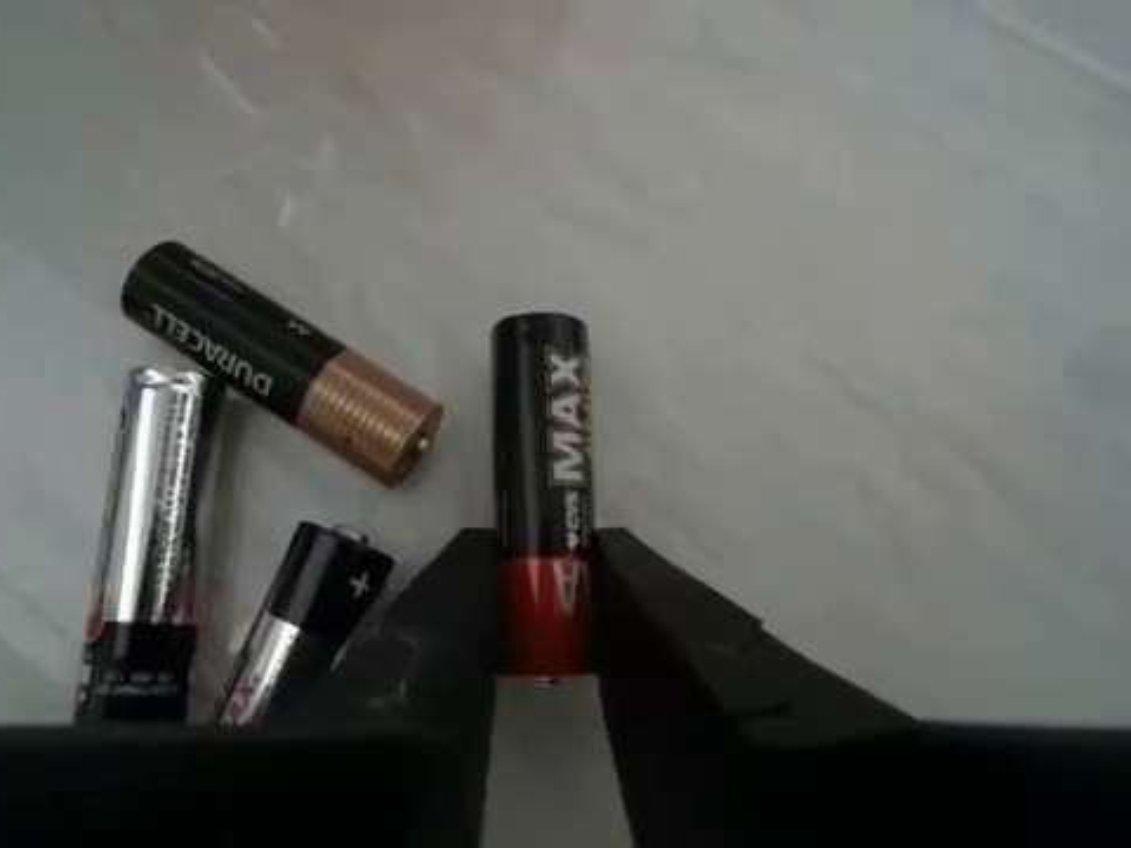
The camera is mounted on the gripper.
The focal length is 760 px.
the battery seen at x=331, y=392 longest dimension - 49mm.
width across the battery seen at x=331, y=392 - 13mm.
